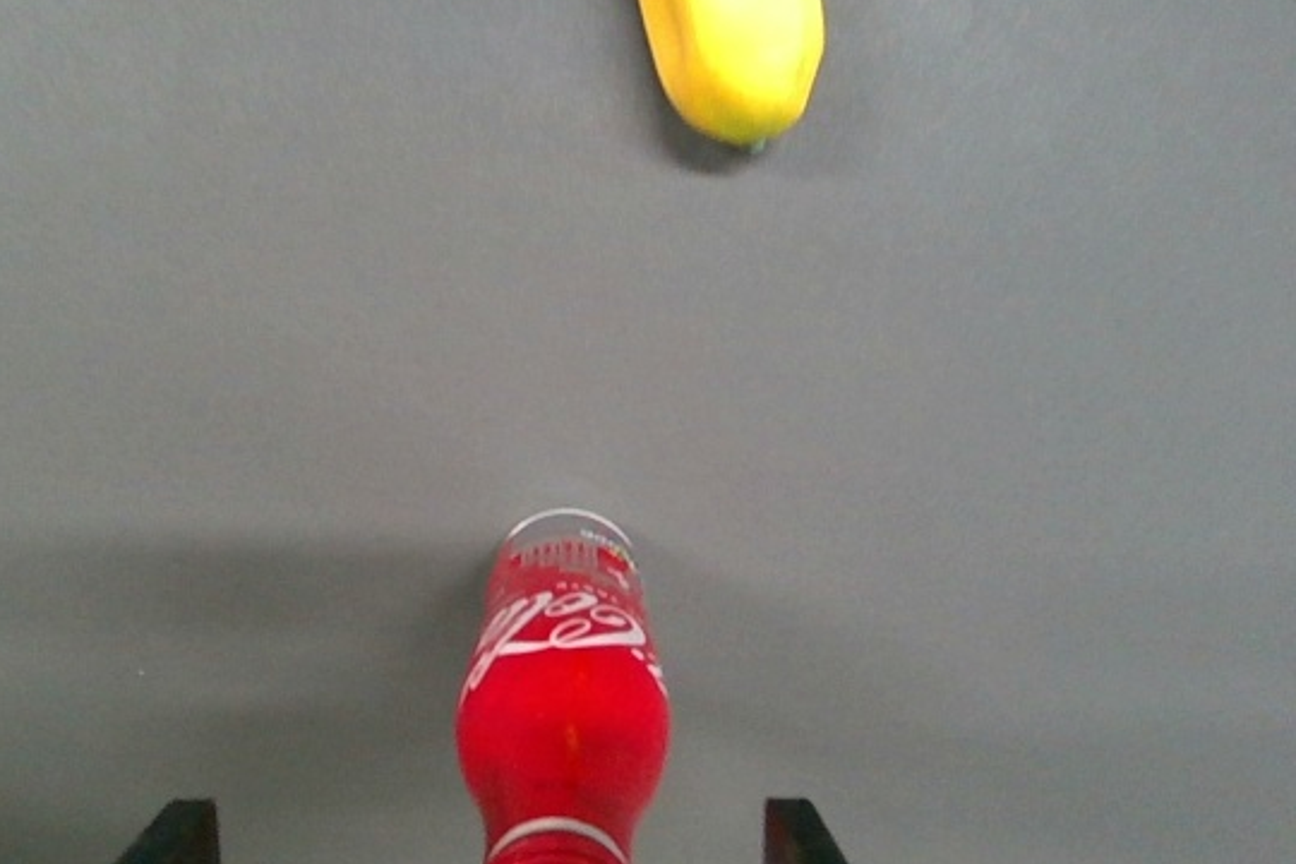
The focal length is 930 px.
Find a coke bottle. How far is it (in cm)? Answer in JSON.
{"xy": [565, 776], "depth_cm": 18.4}
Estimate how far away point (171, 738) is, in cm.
34.8
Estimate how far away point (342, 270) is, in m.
0.30
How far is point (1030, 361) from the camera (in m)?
0.31
